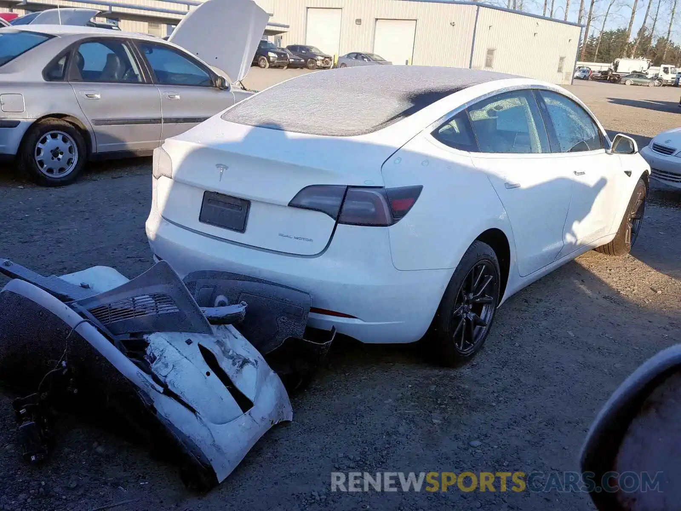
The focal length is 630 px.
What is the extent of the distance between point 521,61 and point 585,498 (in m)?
48.9

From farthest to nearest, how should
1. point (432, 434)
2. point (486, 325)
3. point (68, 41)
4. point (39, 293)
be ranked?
point (68, 41), point (486, 325), point (432, 434), point (39, 293)

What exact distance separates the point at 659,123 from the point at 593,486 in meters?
21.8

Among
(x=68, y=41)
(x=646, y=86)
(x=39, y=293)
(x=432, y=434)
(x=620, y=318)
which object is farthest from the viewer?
(x=646, y=86)

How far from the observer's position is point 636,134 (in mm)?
15820

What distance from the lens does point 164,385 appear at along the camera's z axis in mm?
2457

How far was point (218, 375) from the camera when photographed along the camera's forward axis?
2713 mm

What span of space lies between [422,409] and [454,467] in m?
0.44

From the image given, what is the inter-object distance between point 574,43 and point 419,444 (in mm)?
55738

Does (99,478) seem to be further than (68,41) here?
No

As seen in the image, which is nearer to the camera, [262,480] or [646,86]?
[262,480]

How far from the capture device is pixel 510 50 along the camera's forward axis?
45875 millimetres

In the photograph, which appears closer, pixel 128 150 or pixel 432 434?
pixel 432 434

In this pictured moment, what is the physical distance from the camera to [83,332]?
237 centimetres

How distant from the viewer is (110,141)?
713 cm

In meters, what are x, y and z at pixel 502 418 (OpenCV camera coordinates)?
(0.80, 0.80, 3.12)

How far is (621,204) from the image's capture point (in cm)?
513

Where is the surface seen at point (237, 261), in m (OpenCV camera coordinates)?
(-0.51, 0.03, 3.11)

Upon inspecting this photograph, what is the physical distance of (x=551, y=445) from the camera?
116 inches

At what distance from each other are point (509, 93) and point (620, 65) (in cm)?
7160

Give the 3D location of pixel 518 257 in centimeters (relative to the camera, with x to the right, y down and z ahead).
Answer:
(108, 1, 381)

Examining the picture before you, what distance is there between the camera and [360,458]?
2.75 meters

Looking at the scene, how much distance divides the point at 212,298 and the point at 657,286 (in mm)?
3797
